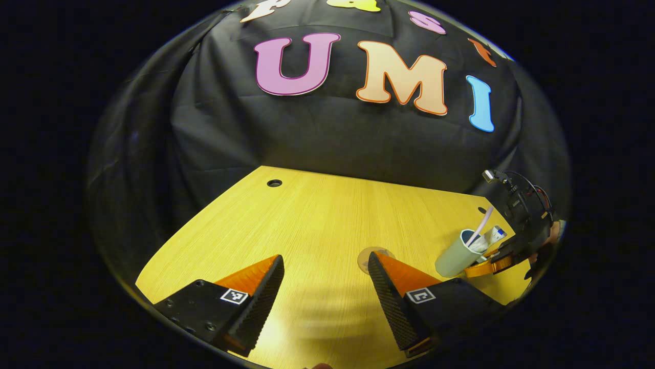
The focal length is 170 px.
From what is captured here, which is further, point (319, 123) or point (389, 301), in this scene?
point (319, 123)

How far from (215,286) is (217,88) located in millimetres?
713

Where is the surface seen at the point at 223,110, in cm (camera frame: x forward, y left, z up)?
(47.3, 39.9, 34.7)

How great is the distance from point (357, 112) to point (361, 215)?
37.5 cm

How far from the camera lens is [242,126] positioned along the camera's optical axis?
53.9cm

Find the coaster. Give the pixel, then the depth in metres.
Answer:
(364, 259), 0.307 metres

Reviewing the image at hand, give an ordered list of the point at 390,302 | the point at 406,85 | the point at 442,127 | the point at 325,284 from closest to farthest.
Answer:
the point at 390,302 < the point at 325,284 < the point at 406,85 < the point at 442,127

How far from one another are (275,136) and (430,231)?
2.069ft

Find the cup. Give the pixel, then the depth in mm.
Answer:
(453, 260), 215 mm

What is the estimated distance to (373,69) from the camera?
38.3 cm

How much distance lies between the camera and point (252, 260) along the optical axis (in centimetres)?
27.8

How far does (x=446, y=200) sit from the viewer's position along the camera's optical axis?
531 mm

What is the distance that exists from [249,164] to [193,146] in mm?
292

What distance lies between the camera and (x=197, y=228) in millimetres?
318

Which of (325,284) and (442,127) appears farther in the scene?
(442,127)

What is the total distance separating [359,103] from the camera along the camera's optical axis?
464mm

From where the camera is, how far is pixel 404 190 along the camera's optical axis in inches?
23.04

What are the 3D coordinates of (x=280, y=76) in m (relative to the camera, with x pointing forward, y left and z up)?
(0.414, 0.159, 0.439)

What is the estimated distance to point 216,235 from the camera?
0.314 metres
